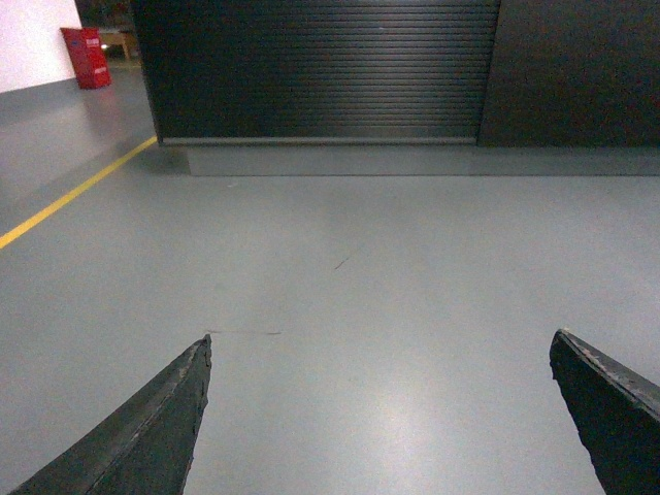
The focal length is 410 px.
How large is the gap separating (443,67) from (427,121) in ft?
0.691

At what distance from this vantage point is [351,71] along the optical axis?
5.369 ft

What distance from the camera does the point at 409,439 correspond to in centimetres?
75.4

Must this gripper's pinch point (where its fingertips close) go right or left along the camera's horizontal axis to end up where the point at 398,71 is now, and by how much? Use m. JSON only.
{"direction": "right", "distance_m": 0.222}

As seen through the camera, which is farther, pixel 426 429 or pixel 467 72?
pixel 467 72

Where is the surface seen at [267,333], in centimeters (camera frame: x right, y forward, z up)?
(-17.1, 98.4, -18.7)

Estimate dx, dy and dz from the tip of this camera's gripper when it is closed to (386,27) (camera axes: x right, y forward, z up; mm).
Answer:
(165, 1444, 879)

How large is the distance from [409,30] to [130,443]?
68.59 inches

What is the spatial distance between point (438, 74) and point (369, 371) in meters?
1.252

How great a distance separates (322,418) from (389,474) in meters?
0.161

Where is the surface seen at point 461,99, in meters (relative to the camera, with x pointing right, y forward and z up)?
(0.489, 1.661, 0.627)

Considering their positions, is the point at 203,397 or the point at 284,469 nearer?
the point at 203,397

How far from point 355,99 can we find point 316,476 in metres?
1.424

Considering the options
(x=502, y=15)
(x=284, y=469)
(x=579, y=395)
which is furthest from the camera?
(x=502, y=15)

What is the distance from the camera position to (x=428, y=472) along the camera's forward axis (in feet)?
2.298

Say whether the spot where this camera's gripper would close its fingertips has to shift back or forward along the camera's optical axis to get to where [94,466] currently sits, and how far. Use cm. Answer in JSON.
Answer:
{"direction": "back", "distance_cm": 3.7}

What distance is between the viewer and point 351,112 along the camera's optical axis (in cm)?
172.0

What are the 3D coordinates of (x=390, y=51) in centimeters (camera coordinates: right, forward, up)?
(19.4, 158.6, 78.6)

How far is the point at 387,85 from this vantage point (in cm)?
165.3

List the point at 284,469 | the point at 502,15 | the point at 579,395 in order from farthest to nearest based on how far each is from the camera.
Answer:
the point at 502,15 → the point at 284,469 → the point at 579,395

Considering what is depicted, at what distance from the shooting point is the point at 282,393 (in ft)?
2.743

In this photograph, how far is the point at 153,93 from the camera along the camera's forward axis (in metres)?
1.720

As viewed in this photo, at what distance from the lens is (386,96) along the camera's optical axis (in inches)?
65.97

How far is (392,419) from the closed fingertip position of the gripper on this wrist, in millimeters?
751

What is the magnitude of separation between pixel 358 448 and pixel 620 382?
0.739 m

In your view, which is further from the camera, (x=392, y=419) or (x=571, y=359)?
(x=392, y=419)

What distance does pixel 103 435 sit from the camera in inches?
2.76
